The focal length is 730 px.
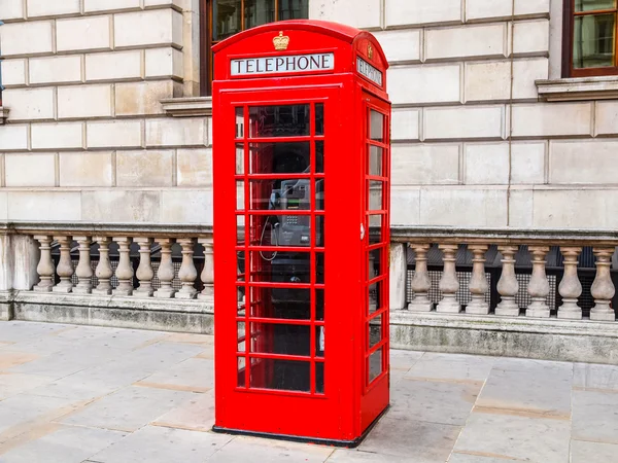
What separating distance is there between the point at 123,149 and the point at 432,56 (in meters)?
4.93

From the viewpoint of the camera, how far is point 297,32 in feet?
14.1

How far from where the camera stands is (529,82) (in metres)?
9.43

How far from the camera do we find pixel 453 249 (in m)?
6.94

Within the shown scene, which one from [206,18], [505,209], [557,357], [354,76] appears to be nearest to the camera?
[354,76]

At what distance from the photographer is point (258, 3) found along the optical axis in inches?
439

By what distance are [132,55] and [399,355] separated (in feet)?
22.4

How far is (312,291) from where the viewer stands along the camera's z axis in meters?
4.37

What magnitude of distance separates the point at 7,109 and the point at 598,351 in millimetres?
9805

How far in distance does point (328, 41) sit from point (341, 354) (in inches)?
72.6

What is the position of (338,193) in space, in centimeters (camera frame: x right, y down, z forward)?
(17, -22, 425)

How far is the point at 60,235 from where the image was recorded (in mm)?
8328

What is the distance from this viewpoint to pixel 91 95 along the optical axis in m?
11.5

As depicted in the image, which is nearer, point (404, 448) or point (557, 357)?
point (404, 448)

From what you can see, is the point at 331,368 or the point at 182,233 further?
the point at 182,233

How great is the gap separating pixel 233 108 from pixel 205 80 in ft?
23.8

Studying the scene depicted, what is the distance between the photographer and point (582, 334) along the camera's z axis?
6.39 meters

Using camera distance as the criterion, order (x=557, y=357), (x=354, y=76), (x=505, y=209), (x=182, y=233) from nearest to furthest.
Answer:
(x=354, y=76) → (x=557, y=357) → (x=182, y=233) → (x=505, y=209)

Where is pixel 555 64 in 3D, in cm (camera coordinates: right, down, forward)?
(324, -220, 957)

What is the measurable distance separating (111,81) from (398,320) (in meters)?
6.66

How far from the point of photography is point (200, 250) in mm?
9633

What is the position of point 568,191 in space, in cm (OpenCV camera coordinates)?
(330, -51, 929)

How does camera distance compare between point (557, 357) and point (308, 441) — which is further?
point (557, 357)
